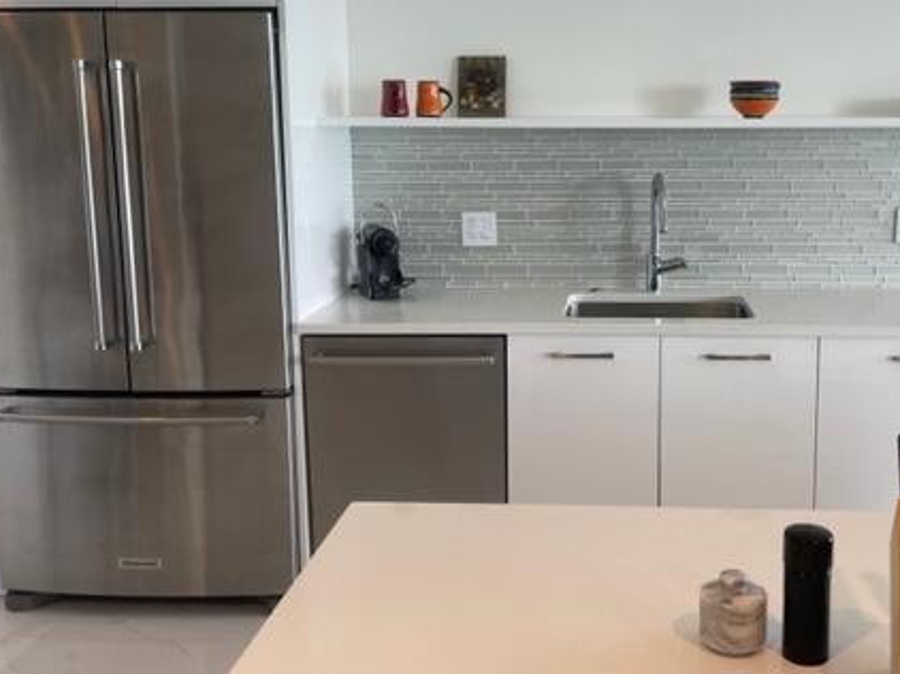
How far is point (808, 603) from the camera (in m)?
1.12
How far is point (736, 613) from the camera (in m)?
1.13
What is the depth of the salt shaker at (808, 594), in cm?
115.0
